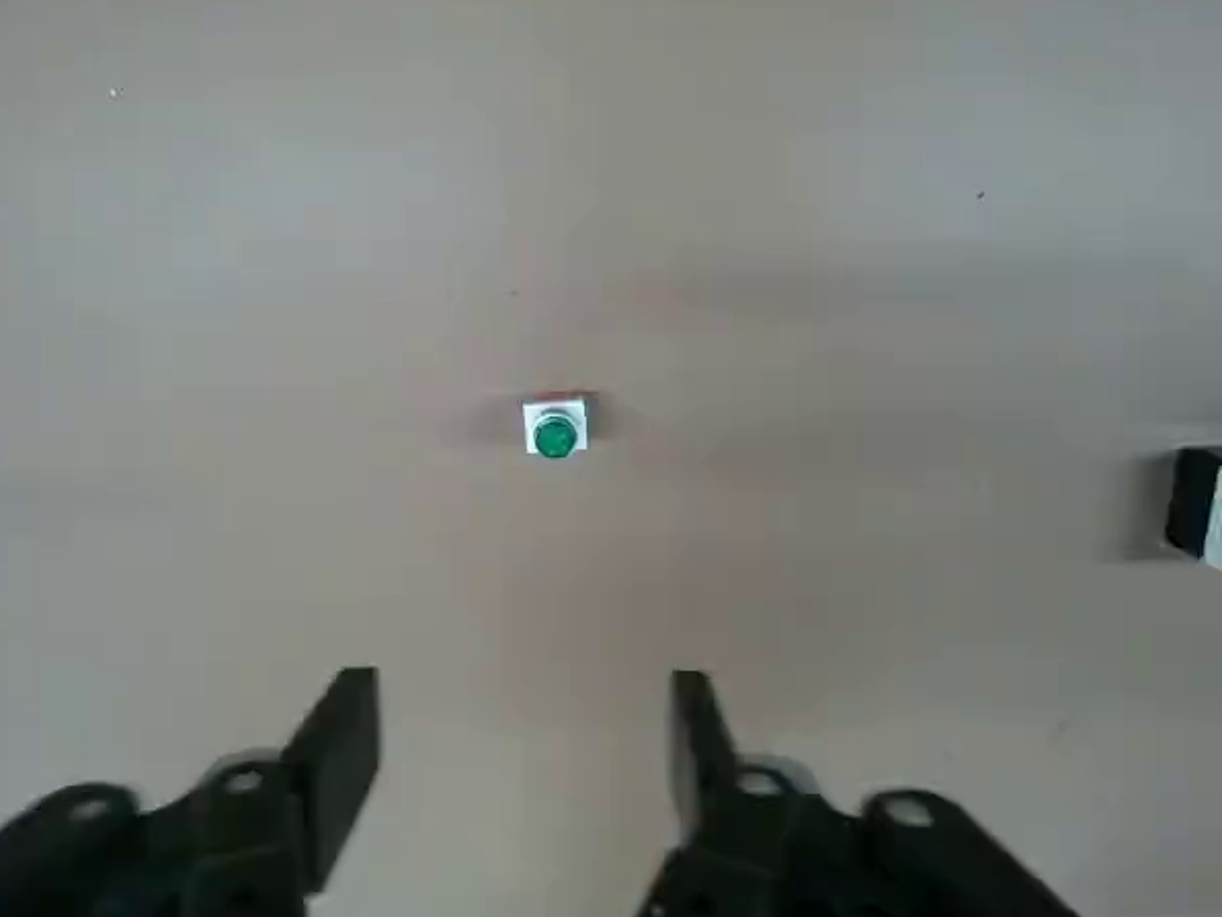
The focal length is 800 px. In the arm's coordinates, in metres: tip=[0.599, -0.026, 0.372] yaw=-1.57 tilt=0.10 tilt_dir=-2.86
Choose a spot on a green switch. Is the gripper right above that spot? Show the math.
Green switch: at (552, 433)
Going straight down, the gripper lands at: (549, 413)
Error right in the picture ~ 0.002 m
Error up in the picture ~ -0.011 m
Picture right, in the arm's axes = (cos(yaw), sin(yaw)) = (cos(-1.57), sin(-1.57)) = (0.001, -1.000)
Picture up, in the arm's axes = (-sin(yaw), cos(yaw)) = (1.000, 0.001)
Move = error right * picture right + error up * picture up = 0.002 * (0.001, -1.000) + (-0.011) * (1.000, 0.001) = (-0.011, -0.002) m
Goal = tip + move = (0.599, -0.026) + (-0.011, -0.002) = (0.588, -0.028) m
Distance to move = sqrt((-0.011)**2 + (-0.002)**2) = 0.011 m
Lined up (within 0.02 m)? 0.011 < 0.02, so yes
